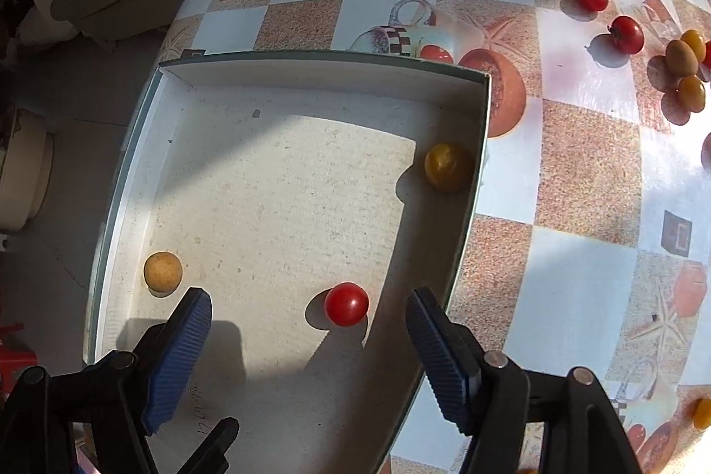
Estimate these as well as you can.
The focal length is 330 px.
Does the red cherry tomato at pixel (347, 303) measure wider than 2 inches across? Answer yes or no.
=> No.
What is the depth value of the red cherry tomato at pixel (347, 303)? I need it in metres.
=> 0.141
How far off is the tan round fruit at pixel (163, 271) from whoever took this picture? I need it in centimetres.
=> 18.5
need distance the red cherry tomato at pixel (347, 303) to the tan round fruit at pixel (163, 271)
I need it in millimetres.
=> 113
